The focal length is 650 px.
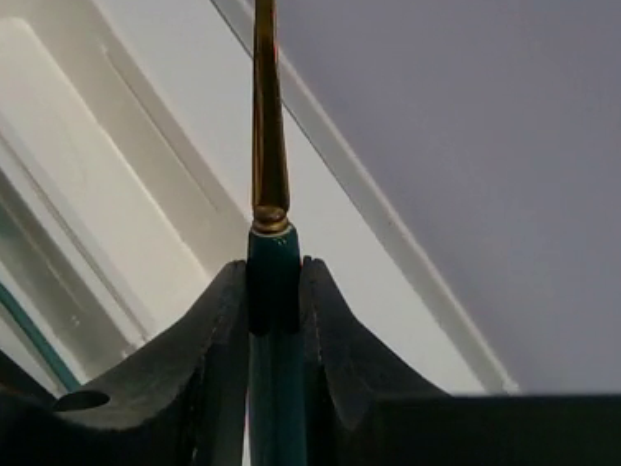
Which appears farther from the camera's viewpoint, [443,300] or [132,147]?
[443,300]

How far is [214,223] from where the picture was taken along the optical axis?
37.6 cm

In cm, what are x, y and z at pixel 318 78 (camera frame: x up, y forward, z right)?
(13.1, 54.3, 0.7)

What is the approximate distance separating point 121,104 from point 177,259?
97mm

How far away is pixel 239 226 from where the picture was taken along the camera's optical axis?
1.205 ft

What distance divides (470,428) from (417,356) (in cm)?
48.0

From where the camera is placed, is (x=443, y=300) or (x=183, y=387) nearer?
(x=183, y=387)

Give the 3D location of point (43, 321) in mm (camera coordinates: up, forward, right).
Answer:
(-44, 326, -134)

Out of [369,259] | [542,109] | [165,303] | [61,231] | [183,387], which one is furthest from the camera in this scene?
[369,259]

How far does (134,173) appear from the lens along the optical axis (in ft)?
1.279

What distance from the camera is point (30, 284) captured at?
1.045 feet

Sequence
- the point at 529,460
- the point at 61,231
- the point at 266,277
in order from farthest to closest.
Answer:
the point at 61,231 > the point at 266,277 > the point at 529,460

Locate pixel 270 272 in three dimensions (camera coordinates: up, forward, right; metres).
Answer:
(-0.008, 0.132, -0.008)

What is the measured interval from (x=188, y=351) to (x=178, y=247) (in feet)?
1.014

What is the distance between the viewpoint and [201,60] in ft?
1.527

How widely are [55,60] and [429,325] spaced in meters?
0.335

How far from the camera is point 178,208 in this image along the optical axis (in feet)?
1.262

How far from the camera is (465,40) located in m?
0.460

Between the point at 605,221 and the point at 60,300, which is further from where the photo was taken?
the point at 605,221

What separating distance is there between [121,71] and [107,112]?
3.1cm

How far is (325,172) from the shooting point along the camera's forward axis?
1.664ft

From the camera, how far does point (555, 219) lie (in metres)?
0.492

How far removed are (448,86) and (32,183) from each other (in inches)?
12.37
